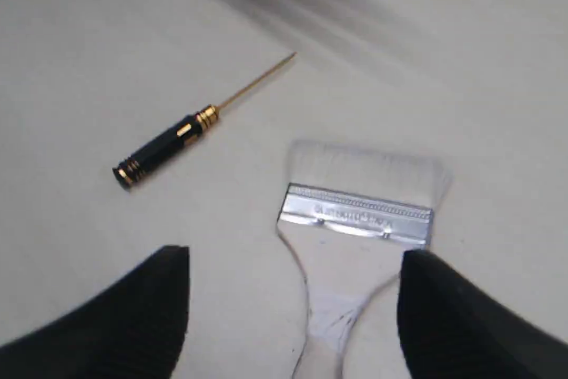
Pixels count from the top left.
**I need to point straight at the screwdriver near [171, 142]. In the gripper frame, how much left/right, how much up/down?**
8.6 cm left, 3.0 cm down

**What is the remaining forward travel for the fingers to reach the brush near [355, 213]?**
17.0 cm

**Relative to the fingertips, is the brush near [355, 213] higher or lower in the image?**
higher

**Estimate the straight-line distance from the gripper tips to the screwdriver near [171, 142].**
23.4 cm

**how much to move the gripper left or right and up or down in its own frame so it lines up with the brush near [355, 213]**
4.0 cm right, 6.3 cm down

